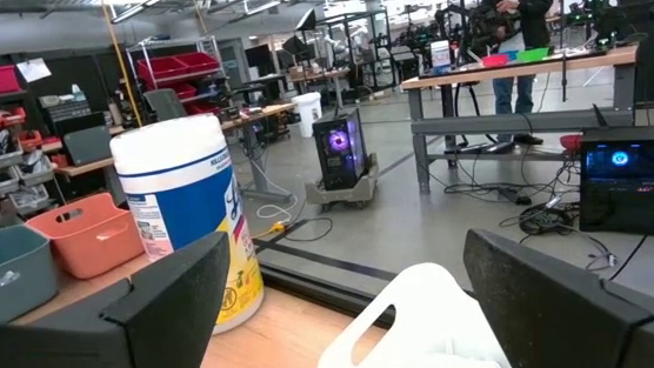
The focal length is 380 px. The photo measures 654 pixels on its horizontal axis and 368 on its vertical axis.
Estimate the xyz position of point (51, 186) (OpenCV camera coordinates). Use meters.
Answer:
(-1.344, 0.012, 1.773)

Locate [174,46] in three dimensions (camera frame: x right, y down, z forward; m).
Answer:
(-1.439, -1.299, 3.493)

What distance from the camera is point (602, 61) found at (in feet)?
4.708

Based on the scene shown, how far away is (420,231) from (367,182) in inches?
19.71

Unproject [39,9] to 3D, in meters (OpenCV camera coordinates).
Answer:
(-2.538, -1.537, 3.180)

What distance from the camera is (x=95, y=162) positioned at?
182.0 centimetres

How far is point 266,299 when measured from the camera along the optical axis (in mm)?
442

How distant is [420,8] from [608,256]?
3318mm

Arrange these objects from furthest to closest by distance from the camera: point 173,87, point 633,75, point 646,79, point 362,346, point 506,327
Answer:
point 173,87, point 646,79, point 633,75, point 362,346, point 506,327

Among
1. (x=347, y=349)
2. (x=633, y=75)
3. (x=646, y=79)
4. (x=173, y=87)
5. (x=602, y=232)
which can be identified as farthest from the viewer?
(x=173, y=87)

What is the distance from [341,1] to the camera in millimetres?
4509

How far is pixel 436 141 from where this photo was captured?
2605 millimetres

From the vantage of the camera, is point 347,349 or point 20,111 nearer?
point 347,349

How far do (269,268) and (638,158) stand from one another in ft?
6.609

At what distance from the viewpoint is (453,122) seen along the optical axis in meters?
2.051

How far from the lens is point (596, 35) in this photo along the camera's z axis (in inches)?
66.32

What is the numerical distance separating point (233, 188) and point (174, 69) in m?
3.146

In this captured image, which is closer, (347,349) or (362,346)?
(347,349)

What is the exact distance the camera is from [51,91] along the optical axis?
2947 mm

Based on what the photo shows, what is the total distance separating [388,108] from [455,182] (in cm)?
193.7

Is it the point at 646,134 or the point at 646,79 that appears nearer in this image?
the point at 646,134

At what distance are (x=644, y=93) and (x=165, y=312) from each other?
3.259m

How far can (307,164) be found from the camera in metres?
3.437
